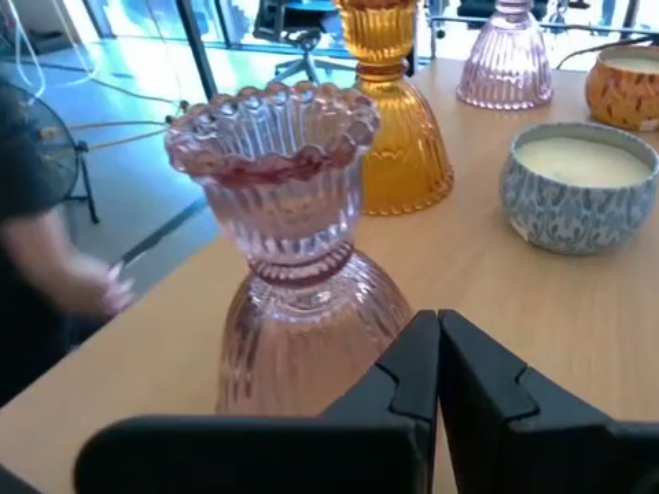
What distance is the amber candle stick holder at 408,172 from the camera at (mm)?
212 millimetres.

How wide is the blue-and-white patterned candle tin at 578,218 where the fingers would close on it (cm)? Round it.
6 centimetres.

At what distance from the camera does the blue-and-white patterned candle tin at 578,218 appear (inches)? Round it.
7 inches.

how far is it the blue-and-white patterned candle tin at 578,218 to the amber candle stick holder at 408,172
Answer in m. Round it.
0.08 metres.

